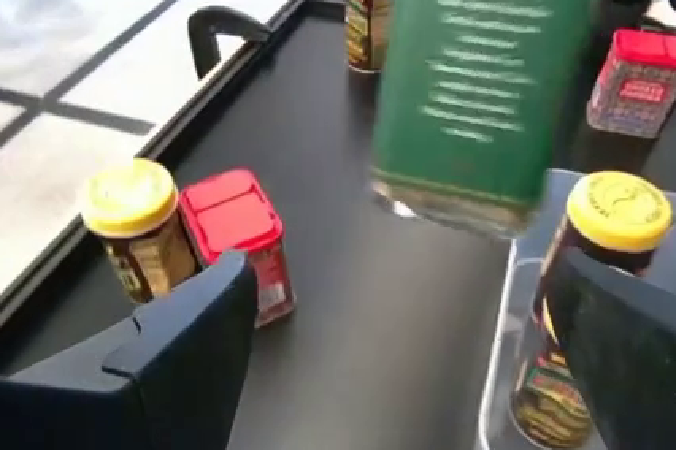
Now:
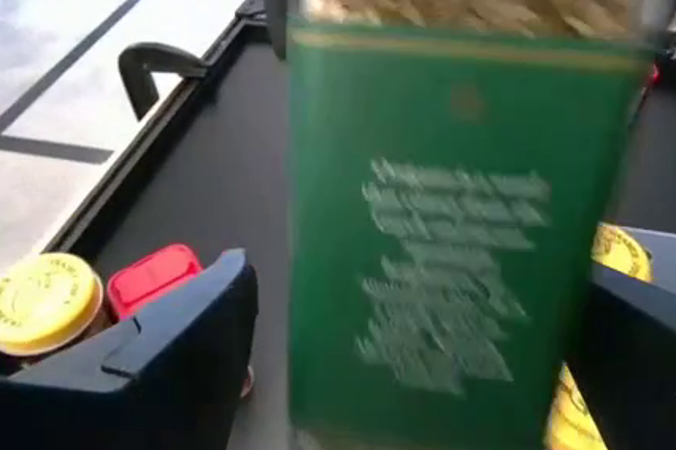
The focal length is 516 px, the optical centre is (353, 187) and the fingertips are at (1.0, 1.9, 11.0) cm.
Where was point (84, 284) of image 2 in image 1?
[165, 185]
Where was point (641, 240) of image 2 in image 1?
[668, 196]
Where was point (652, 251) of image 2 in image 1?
out of view
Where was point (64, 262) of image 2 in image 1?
[148, 167]
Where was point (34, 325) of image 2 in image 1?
[123, 212]
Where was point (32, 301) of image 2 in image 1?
[122, 193]
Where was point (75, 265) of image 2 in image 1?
[158, 170]
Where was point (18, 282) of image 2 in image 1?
[109, 178]
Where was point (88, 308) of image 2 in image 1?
[167, 205]
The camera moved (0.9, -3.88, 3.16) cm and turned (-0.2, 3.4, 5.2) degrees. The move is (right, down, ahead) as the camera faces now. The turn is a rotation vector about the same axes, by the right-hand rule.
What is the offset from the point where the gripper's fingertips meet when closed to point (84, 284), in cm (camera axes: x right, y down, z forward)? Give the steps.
In image 1: (165, 185)
Lens distortion: small
Corrected for the turn = (165, 185) rotated by (0.2, -3.4, -5.2) degrees = (130, 202)
Parallax in y = 202 - 284 = -82 px
Pixels from centre = 202 - 187 = 15 px
Depth = (focal length * move down - pixels from centre * move ahead) / parallax = (516 * (-3.88) - 15 * 3.16) / (-82) = (-2002.08 - 47.4) / (-82) = -2049.48 / (-82) = 25.0 cm
Right of the camera: about -13.2 cm
Down from the camera: about 4.8 cm
From the fingertips = (right, down, depth) - fingertips = (-13.2, 4.8, 25.0) - (1.0, 1.9, 11.0) = (-14.2, 2.9, 14.0) cm
If I closed now, would that point be between the fingertips? no
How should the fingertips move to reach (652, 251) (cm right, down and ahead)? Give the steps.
In image 1: out of view, so can't triangulate
Depth: about 29.7 cm
Right of the camera: about 17.4 cm
Down from the camera: about 3.7 cm
From the fingertips = (right, down, depth) - fingertips = (17.4, 3.7, 29.7) - (1.0, 1.9, 11.0) = (16.4, 1.8, 18.7) cm
If I closed now, would that point be between the fingertips? no
